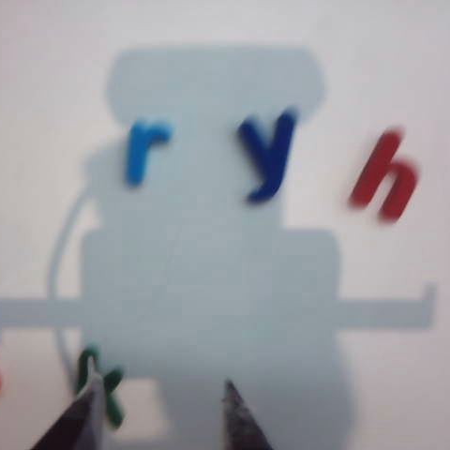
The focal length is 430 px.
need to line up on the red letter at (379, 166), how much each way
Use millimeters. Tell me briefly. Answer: Approximately 78 mm to the right and 11 mm up.
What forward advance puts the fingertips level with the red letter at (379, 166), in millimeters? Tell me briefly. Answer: 98 mm or so.
